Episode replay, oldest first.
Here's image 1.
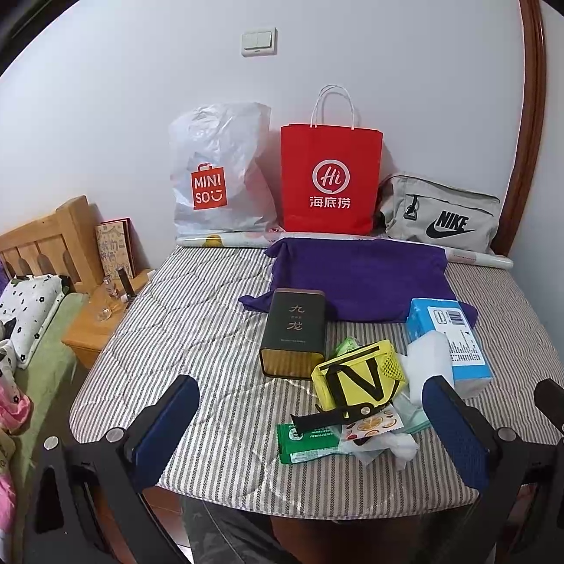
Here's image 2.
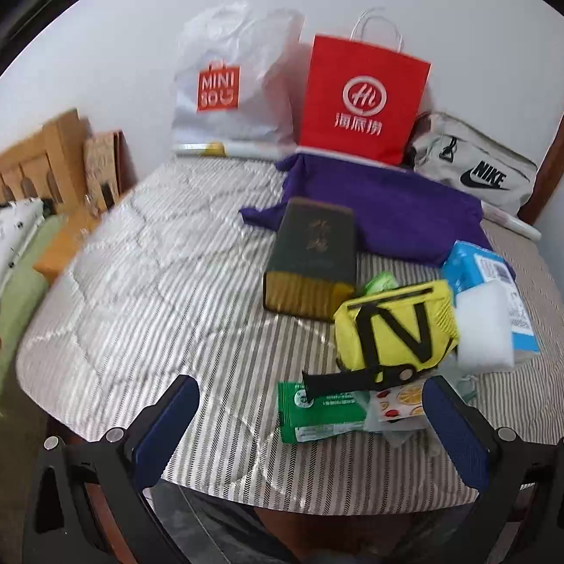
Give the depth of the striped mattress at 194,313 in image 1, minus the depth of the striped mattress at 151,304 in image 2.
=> 195 mm.
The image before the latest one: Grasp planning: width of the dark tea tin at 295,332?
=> 79 mm.
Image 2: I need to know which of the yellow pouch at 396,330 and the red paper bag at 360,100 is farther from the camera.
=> The red paper bag.
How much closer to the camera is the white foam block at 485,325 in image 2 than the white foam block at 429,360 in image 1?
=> 81 mm.
